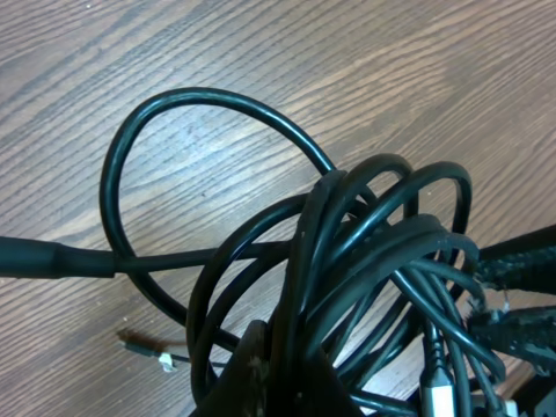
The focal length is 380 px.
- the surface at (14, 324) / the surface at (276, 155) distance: 23.2 cm
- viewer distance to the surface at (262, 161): 31.8 cm
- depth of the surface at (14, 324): 27.2 cm
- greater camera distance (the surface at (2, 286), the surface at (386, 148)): the surface at (386, 148)
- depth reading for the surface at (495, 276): 12.7 cm
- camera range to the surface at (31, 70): 27.8 cm
